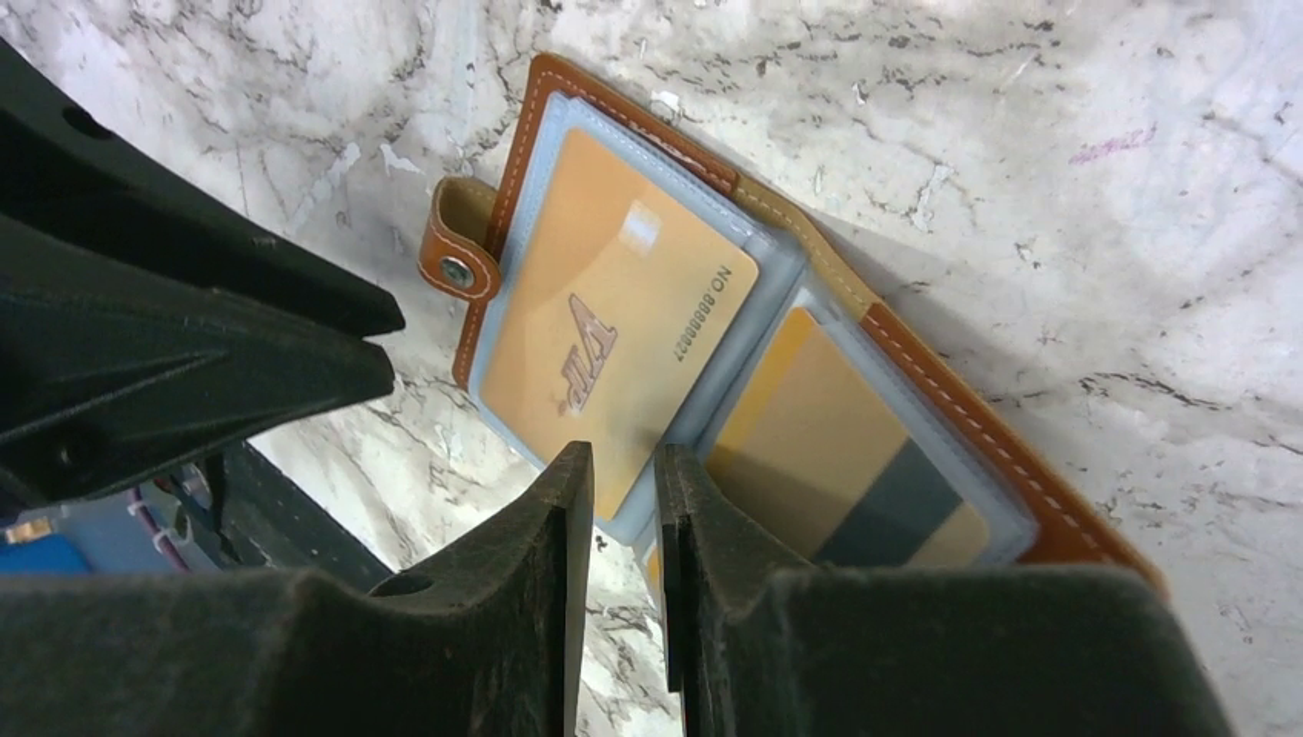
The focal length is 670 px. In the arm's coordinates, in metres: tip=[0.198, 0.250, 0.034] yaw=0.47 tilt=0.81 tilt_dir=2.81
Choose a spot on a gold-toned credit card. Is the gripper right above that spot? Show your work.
Gold-toned credit card: at (635, 283)
Where the gripper would land: (654, 438)
Offset right in the picture: about -0.005 m
Offset up in the picture: about 0.037 m
Picture right, in the arm's axes = (cos(yaw), sin(yaw)) = (cos(0.47), sin(0.47)) = (0.892, 0.453)
Picture up, in the arm's axes = (-sin(yaw), cos(yaw)) = (-0.453, 0.892)
Move = offset right * picture right + offset up * picture up = -0.005 * (0.892, 0.453) + 0.037 * (-0.453, 0.892) = (-0.021, 0.031) m
New position = tip + move = (0.198, 0.250) + (-0.021, 0.031) = (0.177, 0.281) m
Length of the move = sqrt((-0.021)^2 + 0.031^2) = 0.037 m
Lined up (within 0.02 m)? 0.037 >= 0.02, so no
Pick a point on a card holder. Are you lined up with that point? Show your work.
Card holder: at (463, 244)
Where the gripper would land: (654, 438)
Offset right in the picture: about -0.049 m
Offset up in the picture: about 0.043 m
Picture right, in the arm's axes = (cos(yaw), sin(yaw)) = (cos(0.47), sin(0.47)) = (0.892, 0.453)
Picture up, in the arm's axes = (-sin(yaw), cos(yaw)) = (-0.453, 0.892)
Move = offset right * picture right + offset up * picture up = -0.049 * (0.892, 0.453) + 0.043 * (-0.453, 0.892) = (-0.063, 0.016) m
New position = tip + move = (0.198, 0.250) + (-0.063, 0.016) = (0.135, 0.266) m
Length of the move = sqrt((-0.063)^2 + 0.016^2) = 0.065 m
Lined up (within 0.02 m)? 0.065 >= 0.02, so no
